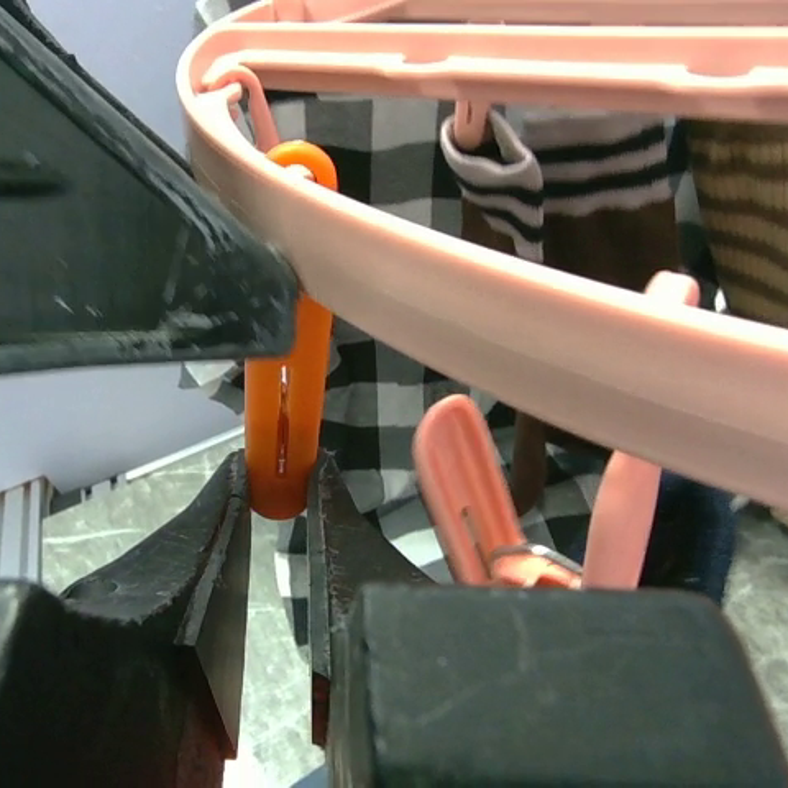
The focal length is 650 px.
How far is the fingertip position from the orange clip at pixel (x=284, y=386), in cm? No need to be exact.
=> 4 centimeters
